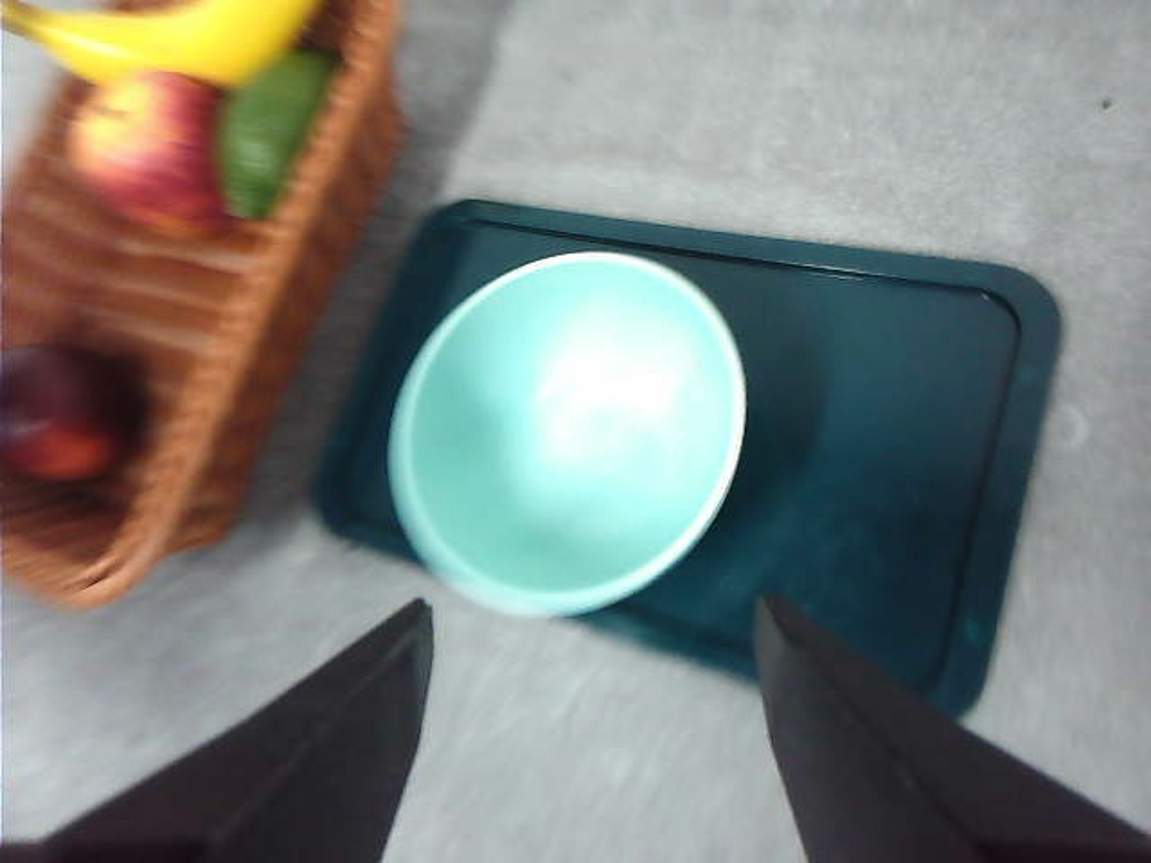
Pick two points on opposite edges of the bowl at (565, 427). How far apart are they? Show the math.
Physical span ≈ 12.4 cm
Edges: (566, 256), (566, 615)
Apparent span = 615 - 256 = 359 px
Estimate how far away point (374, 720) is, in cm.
9.7
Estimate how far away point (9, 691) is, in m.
0.380
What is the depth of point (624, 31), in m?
0.381
